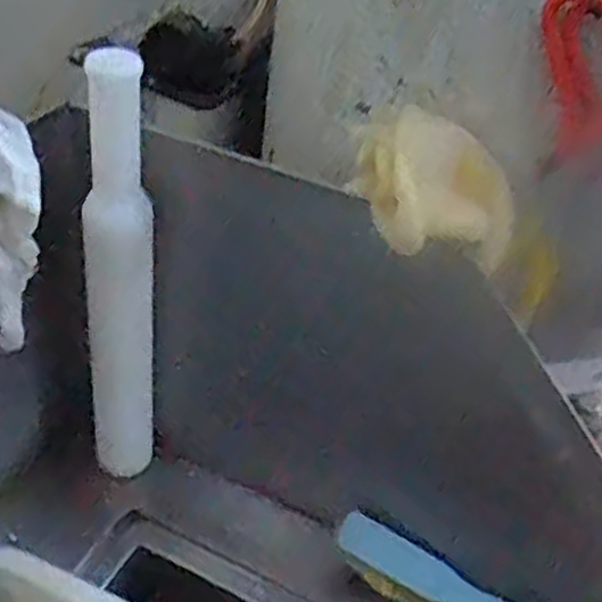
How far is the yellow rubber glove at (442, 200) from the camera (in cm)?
52.2
